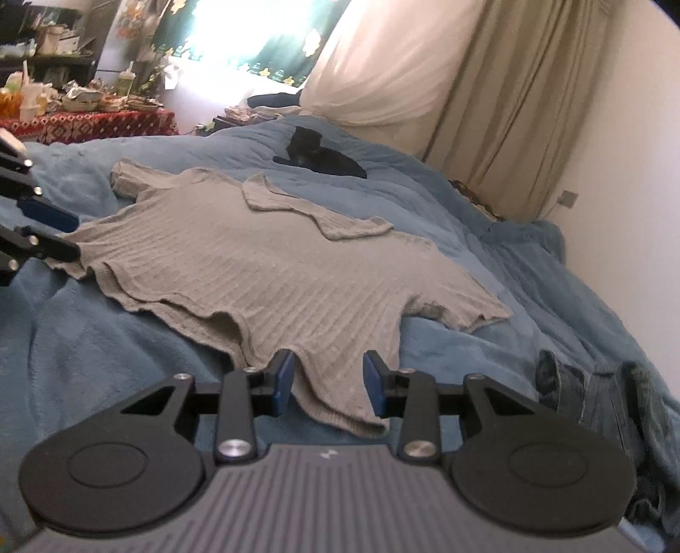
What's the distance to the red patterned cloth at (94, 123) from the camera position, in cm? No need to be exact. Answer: 89 centimeters
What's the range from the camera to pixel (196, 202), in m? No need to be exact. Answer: 0.38 meters
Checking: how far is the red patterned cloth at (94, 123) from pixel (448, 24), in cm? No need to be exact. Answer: 186 centimeters
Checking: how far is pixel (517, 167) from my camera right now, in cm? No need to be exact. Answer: 156 centimeters
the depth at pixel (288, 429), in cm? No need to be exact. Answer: 16 centimeters
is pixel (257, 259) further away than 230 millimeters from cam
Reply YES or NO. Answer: YES
